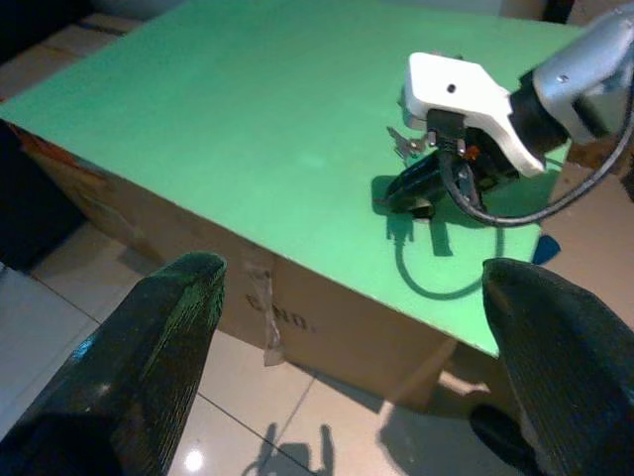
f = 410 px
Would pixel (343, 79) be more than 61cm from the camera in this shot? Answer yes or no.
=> No.
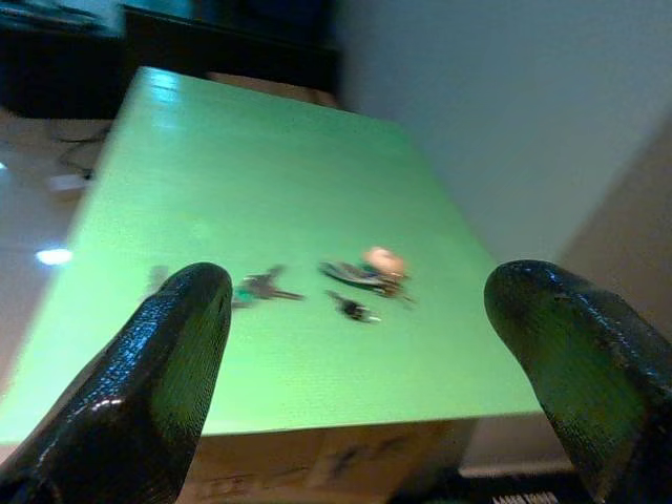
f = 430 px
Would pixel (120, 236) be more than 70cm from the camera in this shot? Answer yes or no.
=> No.
